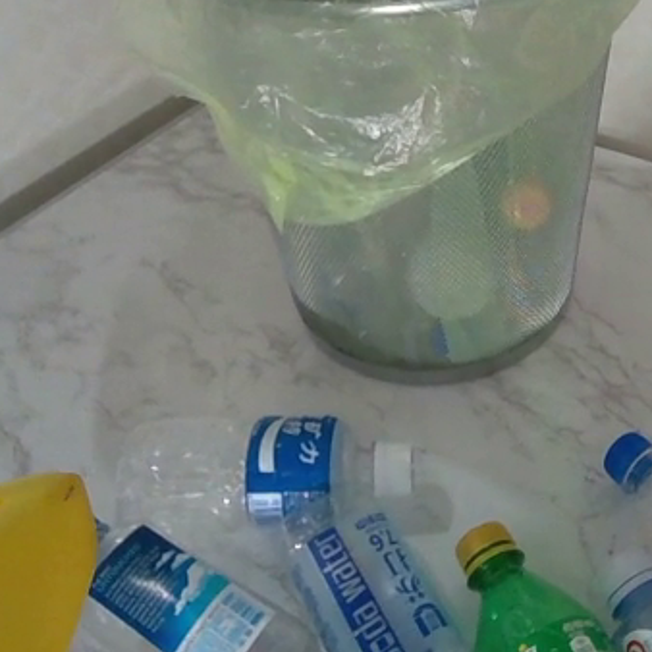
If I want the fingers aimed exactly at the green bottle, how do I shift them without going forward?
right: 5.0 centimeters, down: 22.7 centimeters
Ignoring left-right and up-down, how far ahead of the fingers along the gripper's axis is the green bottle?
approx. 15.5 centimeters
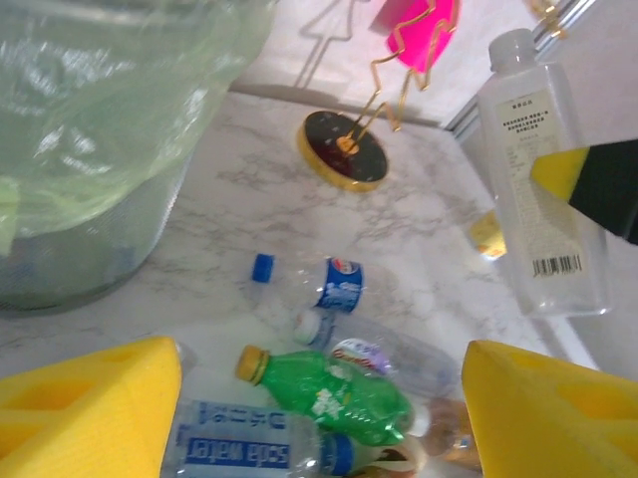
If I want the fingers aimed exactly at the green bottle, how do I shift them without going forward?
left: 0.4 centimeters, down: 19.9 centimeters
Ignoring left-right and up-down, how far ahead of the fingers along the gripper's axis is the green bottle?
approx. 15.7 centimeters
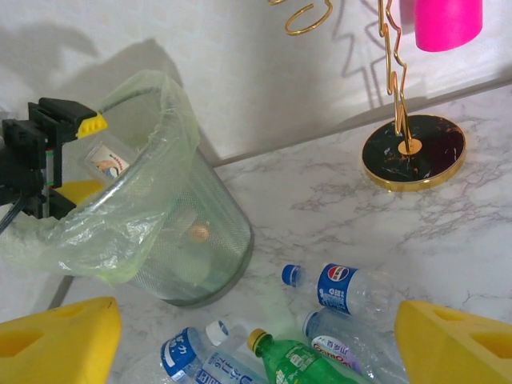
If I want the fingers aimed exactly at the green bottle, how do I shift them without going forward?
right: 3.7 centimeters, down: 24.7 centimeters
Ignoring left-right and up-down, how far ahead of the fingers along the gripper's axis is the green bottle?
approx. 17.3 centimeters
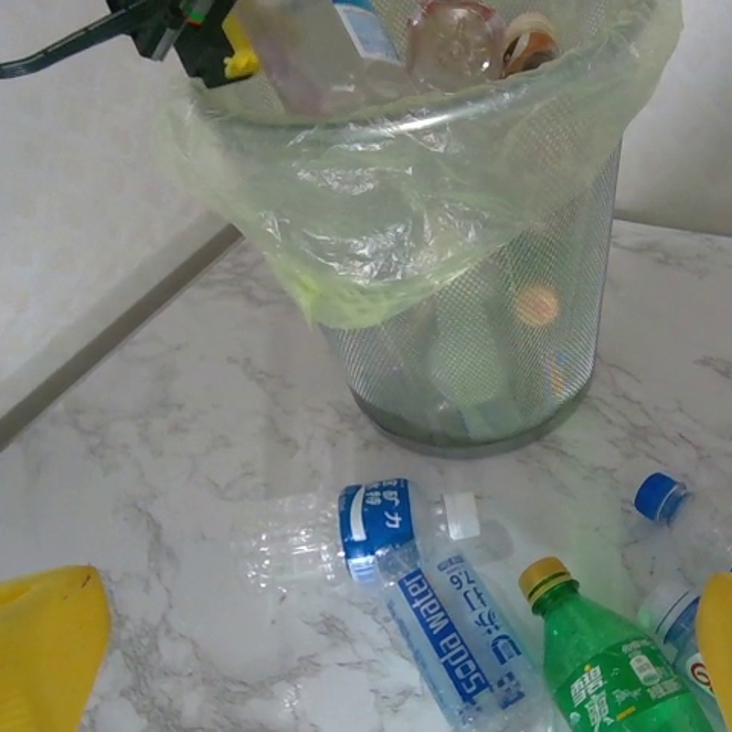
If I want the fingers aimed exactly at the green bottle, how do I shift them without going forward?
right: 10.1 centimeters, down: 18.5 centimeters
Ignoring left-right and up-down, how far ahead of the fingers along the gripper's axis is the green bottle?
approx. 13.2 centimeters
